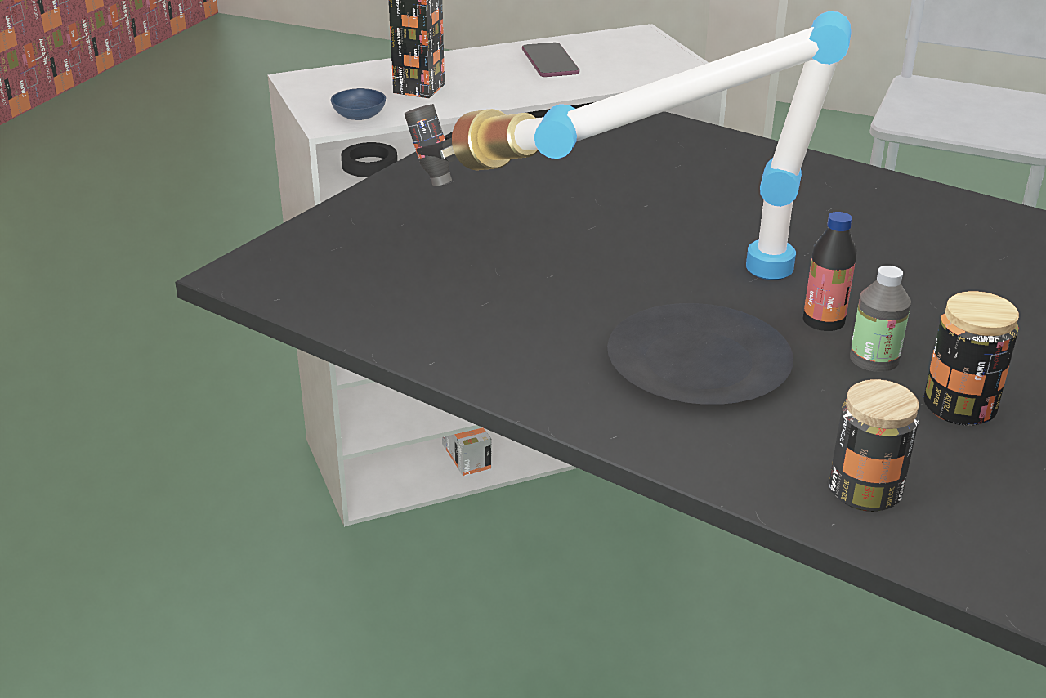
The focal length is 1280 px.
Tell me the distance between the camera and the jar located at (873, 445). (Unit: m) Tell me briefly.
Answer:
Looks like 1.35 m.
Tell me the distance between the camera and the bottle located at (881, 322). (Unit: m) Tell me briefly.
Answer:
Looks like 1.60 m.
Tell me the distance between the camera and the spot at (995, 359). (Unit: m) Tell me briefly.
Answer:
Looks like 1.48 m.
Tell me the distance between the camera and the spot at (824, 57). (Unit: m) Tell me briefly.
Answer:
Looks like 1.65 m.
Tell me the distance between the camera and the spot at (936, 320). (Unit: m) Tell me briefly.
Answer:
Looks like 1.74 m.
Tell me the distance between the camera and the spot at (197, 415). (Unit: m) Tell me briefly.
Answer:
Looks like 2.92 m.
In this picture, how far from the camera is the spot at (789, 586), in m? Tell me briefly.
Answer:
Somewhere near 2.46 m.
